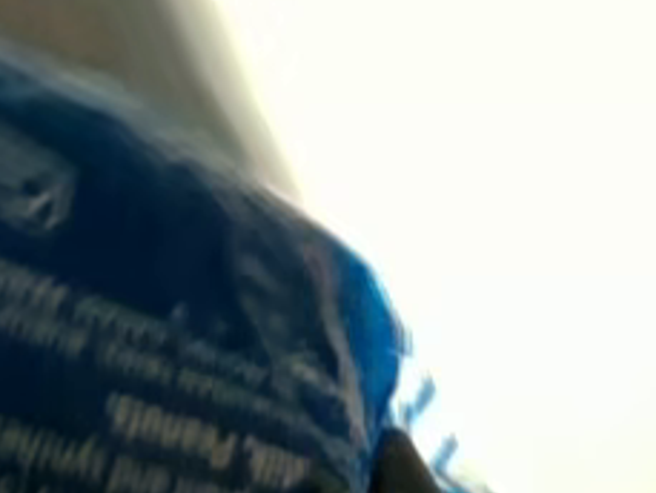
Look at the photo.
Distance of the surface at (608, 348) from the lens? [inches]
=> Close to 22 inches.
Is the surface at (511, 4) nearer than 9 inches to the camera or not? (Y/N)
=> N.
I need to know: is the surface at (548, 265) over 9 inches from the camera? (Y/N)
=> Y.
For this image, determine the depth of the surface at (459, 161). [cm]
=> 56 centimetres.
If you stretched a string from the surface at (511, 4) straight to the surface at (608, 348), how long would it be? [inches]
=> The distance is about 8 inches.
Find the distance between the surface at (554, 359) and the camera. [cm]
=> 58 centimetres from the camera.
